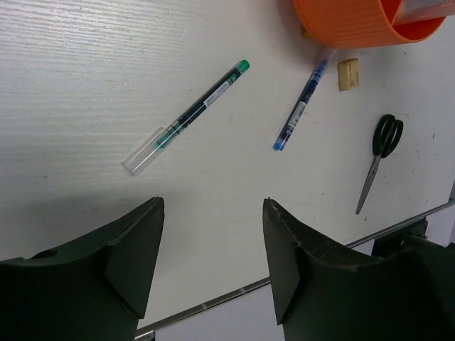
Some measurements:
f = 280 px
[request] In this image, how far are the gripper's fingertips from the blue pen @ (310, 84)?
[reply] I estimate 0.215 m.
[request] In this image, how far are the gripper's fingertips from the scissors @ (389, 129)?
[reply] I estimate 0.367 m.
